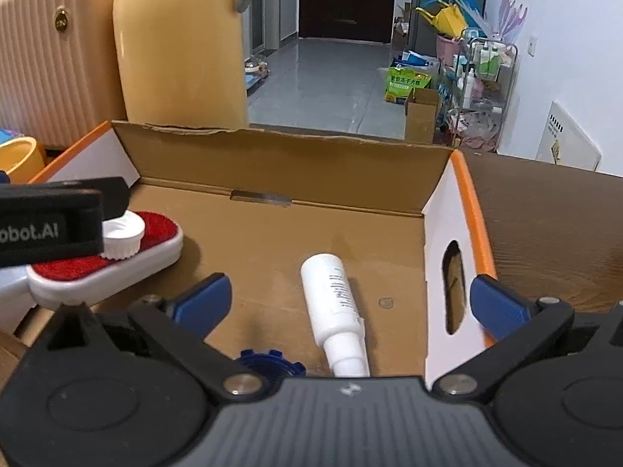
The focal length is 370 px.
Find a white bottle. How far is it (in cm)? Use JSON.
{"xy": [336, 308], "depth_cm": 20.0}
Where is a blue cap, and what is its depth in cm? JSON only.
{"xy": [267, 365], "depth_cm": 17.4}
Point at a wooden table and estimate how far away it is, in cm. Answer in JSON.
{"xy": [598, 269], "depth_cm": 27.2}
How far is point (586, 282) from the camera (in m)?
0.259
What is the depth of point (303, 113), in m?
2.490
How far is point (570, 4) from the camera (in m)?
1.041
